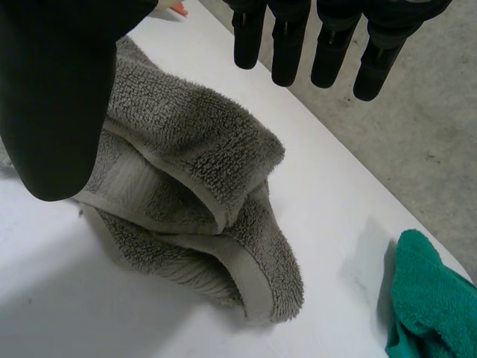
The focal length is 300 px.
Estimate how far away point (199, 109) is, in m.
0.186
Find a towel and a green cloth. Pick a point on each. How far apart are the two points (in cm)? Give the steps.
Towel: at (187, 149), depth ≈ 18.5 cm
Green cloth: at (428, 299), depth ≈ 27.5 cm
Offset in the image plane ≈ 25.2 cm
Depth offset = 27.5 − 18.5 = 9.0 cm
Distance = √(offset in the image plane² + depth offset²) = √(25.2² + 9.0²) = 26.8 cm
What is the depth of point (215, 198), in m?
0.167
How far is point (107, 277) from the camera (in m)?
0.173
